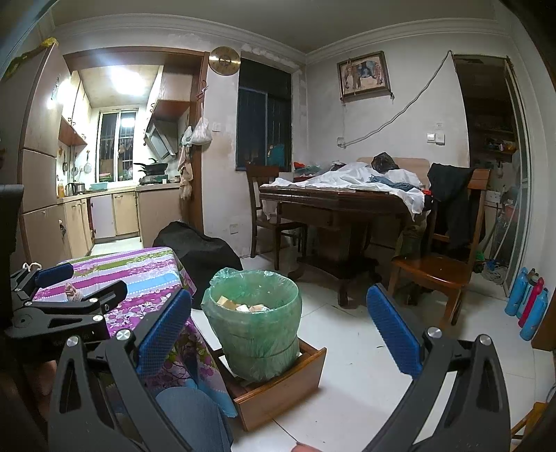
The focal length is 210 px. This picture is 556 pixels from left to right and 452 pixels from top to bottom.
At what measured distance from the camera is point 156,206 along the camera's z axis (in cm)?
177.6

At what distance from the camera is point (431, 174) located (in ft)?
3.374

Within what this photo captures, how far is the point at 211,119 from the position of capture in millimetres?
1678

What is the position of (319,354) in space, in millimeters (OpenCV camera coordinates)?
(126, 401, 596)

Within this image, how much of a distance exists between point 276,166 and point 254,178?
296 millimetres

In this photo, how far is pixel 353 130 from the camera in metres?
1.950

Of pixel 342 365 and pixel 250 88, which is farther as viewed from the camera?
pixel 250 88

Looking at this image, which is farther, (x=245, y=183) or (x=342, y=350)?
(x=245, y=183)

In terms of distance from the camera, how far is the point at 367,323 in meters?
1.074

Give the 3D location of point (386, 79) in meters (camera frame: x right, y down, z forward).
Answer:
(1.019, -1.446, 1.475)

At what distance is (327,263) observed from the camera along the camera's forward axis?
1.494 m

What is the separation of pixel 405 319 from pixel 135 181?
407.9cm

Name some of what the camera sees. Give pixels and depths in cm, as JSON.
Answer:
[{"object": "wooden drawer", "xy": [278, 393], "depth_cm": 50.2}]

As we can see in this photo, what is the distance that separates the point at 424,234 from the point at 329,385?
1.071 meters

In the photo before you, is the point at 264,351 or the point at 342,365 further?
the point at 342,365

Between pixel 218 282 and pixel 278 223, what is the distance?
132.0cm

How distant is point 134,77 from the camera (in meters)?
1.795

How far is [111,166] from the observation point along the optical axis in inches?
108.61
